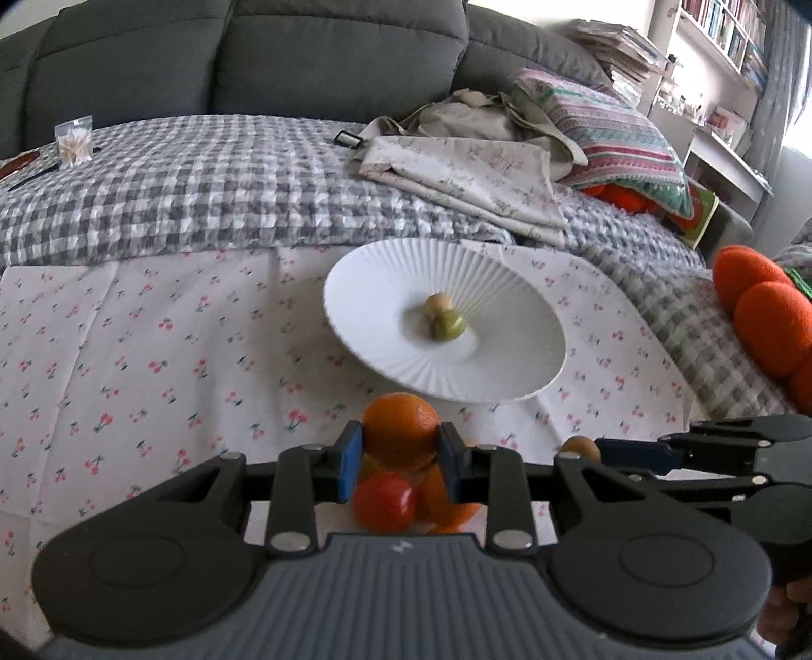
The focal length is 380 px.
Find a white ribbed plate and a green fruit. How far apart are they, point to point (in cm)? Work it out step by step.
White ribbed plate: pixel (508, 354), depth ≈ 32.0 cm
Green fruit: pixel (446, 326), depth ≈ 32.2 cm
Gap in the image plane ≈ 6.0 cm
Depth gap = 32.2 − 32.0 = 0.2 cm
Straight-line distance = √(gap in the image plane² + depth gap²) = √(6.0² + 0.2²) = 6.0 cm
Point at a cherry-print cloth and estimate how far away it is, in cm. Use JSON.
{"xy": [139, 369], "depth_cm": 25.0}
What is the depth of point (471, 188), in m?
0.495
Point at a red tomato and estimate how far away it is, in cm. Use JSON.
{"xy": [384, 498], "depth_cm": 19.8}
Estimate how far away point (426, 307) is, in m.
0.340
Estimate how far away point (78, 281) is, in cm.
29.9
